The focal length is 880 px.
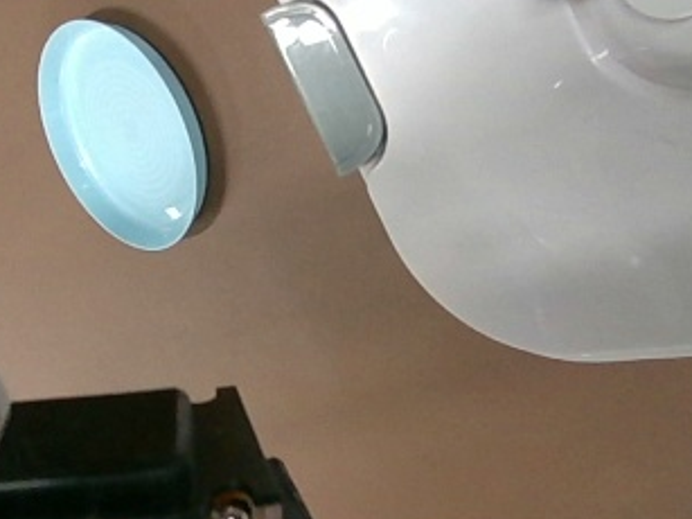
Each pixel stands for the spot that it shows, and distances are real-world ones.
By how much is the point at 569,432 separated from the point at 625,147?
30.2 cm

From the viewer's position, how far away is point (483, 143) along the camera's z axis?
28.0cm

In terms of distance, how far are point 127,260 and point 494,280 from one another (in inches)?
19.64

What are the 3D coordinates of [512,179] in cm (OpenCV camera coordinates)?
(5.1, -2.5, 28.0)

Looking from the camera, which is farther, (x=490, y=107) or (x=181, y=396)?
(x=490, y=107)

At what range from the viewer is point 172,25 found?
574 millimetres

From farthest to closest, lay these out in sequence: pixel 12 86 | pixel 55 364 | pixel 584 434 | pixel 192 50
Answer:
pixel 55 364 → pixel 12 86 → pixel 192 50 → pixel 584 434

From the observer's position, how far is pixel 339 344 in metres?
0.614

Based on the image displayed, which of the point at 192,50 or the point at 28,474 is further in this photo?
the point at 192,50

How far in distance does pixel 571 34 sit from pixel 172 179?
1.425 ft

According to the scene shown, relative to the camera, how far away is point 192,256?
67.8cm

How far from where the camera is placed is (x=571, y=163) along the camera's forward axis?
0.872 feet

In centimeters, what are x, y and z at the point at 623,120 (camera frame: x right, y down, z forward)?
(7.6, -3.9, 25.1)

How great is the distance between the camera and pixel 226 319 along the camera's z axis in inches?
27.05

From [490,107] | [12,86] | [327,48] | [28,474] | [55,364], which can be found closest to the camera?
[28,474]

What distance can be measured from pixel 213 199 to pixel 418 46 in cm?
37.7

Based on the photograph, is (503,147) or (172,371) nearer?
(503,147)

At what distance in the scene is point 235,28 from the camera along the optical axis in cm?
54.0

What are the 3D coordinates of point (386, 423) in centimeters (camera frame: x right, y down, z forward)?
(2.6, 11.1, 62.2)

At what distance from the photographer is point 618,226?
0.878 ft

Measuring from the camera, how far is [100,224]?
748 mm

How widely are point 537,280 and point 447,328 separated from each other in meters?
0.255

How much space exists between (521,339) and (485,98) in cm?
8.6
